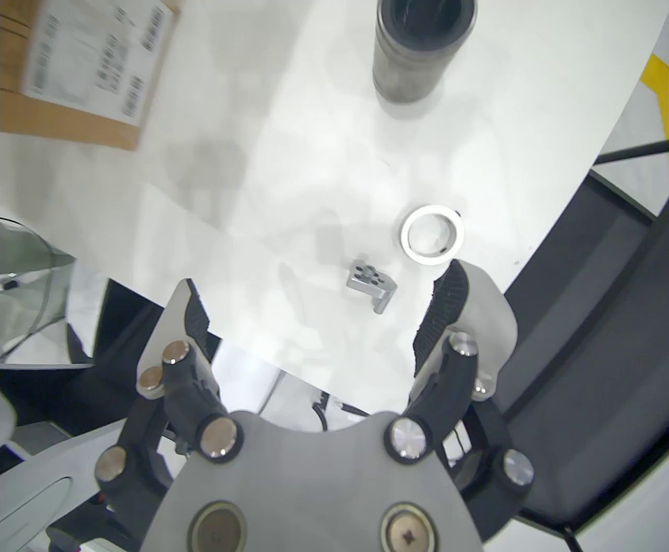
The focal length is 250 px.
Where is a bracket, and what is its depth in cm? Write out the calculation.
Position in the image: (372, 287)
Edge pixels: (349, 274), (390, 299)
Span in pixels = sqrt((390 - 349)^2 + (299 - 274)^2) = 48 px
Actual span ≈ 4.1 cm
Distance = focal length * actual span / span in pixels = 250 * 4.1 / 48 = 21.4 cm
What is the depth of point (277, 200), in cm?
22.5
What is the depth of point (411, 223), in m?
0.202
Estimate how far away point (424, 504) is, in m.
0.046
